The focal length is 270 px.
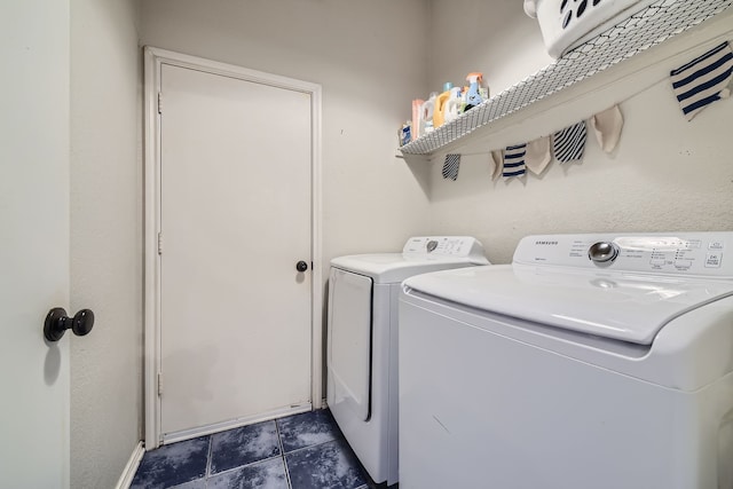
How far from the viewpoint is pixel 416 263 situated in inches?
48.7

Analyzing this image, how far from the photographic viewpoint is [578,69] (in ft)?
3.53

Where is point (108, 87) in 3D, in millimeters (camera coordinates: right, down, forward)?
(-1006, -611, 1067)

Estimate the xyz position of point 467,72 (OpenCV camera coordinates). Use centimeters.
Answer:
(66, -112, 179)

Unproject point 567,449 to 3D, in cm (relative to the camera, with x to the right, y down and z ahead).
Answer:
(36, 36, 49)

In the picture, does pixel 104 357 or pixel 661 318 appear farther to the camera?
pixel 104 357

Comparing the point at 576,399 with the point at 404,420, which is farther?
the point at 404,420

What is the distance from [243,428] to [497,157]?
7.10 feet

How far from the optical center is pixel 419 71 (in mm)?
2166

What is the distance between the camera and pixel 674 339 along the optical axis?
0.38 m

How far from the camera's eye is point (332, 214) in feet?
6.08

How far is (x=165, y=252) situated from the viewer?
1479 millimetres

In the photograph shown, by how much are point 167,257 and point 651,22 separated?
2178 mm

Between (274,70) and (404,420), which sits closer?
(404,420)

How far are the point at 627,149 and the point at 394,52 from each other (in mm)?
1688

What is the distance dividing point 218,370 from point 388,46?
2475mm

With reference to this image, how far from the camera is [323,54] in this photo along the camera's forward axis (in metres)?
1.84

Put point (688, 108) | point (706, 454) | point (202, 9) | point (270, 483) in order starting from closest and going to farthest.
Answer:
point (706, 454), point (688, 108), point (270, 483), point (202, 9)

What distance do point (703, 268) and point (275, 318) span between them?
1.79m

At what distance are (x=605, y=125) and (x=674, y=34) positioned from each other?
0.30 metres

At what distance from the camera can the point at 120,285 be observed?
120cm

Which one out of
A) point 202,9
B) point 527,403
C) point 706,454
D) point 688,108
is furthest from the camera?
point 202,9

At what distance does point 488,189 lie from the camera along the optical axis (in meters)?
1.65
